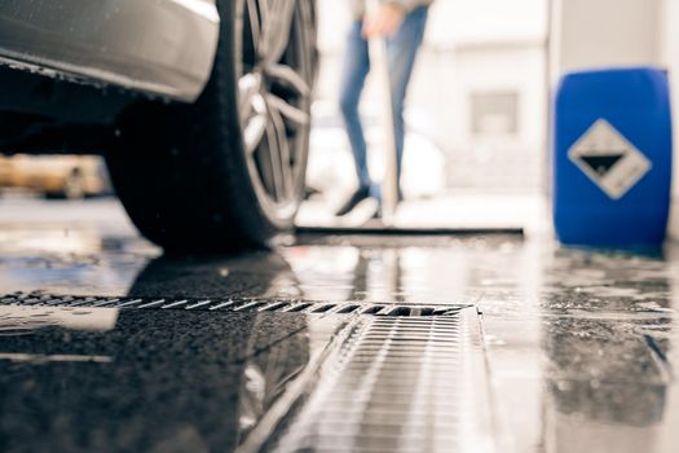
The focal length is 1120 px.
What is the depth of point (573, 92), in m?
3.113
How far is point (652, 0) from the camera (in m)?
3.583
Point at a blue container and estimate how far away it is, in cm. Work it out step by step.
Location: (612, 158)
Endpoints: (609, 246), (616, 69)
Size in the image = sqrt((616 - 609)^2 + (246 - 69)^2) = 177 px
True size ≈ 49.2 cm
Distance = focal length * true size / size in the image = 1120 * 49.2 / 177 = 311.3 cm
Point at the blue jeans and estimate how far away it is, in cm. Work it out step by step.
Location: (397, 87)
Endpoints: (361, 188), (417, 8)
Size in the image = sqrt((417 - 361)^2 + (188 - 8)^2) = 189 px
True size ≈ 61.5 cm
Distance = focal length * true size / size in the image = 1120 * 61.5 / 189 = 364.4 cm
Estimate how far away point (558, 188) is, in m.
3.177
